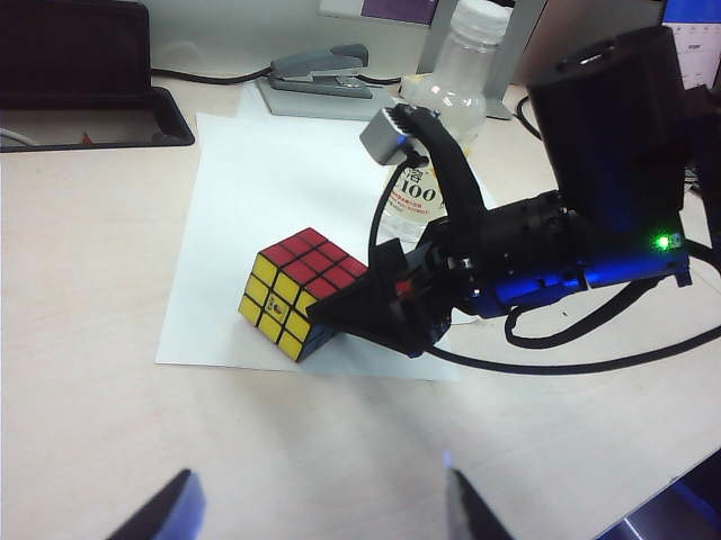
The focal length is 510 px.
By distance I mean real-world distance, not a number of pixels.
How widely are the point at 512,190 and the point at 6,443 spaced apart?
53.4 centimetres

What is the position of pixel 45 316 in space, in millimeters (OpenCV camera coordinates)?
(-207, 29, 328)

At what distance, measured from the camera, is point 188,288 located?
0.375 meters

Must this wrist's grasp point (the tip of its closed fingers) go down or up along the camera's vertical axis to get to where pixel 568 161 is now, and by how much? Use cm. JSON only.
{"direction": "up", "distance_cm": 8.9}

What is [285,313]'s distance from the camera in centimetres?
33.7

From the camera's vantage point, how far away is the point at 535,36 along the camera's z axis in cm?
85.2

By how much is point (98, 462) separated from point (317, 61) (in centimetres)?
51.6

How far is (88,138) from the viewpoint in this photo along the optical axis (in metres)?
0.492

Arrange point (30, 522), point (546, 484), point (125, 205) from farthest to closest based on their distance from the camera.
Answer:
point (125, 205), point (546, 484), point (30, 522)

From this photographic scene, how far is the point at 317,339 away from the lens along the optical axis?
1.151 feet

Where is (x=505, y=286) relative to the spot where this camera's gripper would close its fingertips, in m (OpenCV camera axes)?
(0.080, -0.030, 0.173)

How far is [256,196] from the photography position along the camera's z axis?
0.475m

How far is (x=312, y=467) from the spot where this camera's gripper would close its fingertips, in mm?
224

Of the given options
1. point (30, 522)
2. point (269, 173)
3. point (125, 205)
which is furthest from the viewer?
point (269, 173)

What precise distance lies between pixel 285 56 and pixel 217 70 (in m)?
0.084

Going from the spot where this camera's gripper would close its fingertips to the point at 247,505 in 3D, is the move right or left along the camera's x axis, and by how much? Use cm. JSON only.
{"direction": "left", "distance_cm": 5.7}

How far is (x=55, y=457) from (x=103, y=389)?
0.044 metres

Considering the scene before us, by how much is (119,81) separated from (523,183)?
1.538 ft

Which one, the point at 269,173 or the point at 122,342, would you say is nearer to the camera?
the point at 122,342

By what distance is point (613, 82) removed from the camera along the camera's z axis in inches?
8.29

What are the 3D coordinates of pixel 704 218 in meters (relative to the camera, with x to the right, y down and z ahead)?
(0.453, -0.071, 0.696)

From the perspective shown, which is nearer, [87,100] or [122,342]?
[122,342]

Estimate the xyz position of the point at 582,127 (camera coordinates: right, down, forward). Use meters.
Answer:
(0.093, -0.063, 0.224)

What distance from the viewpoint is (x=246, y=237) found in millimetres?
430

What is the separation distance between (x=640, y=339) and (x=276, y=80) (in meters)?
0.495

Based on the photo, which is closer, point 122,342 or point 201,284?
point 122,342

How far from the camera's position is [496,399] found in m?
0.377
